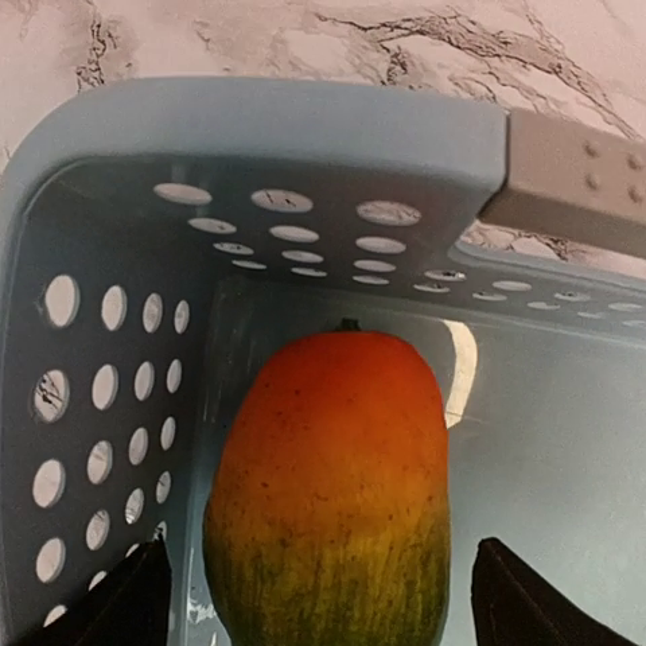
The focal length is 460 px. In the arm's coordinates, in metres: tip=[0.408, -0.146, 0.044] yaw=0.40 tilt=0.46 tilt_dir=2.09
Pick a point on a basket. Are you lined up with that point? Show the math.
Basket: pixel (281, 123)
Spot straight below the gripper: (319, 568)
Gap right in the picture ≈ 0.000 m
Gap up in the picture ≈ 0.075 m
Picture right, in the arm's axes = (cos(yaw), sin(yaw)) = (cos(0.40), sin(0.40)) = (0.921, 0.389)
Picture up, in the arm's axes = (-sin(yaw), cos(yaw)) = (-0.389, 0.921)
Move = gap right × picture right + gap up × picture up = 0.000 × (0.921, 0.389) + 0.075 × (-0.389, 0.921) = (-0.029, 0.069) m
New position = tip + move = (0.408, -0.146) + (-0.029, 0.069) = (0.379, -0.077) m
Length of the move = √((-0.029)² + 0.069²) = 0.075 m
Lined up (within 0.02 m)? 0.075 ≥ 0.02, so no
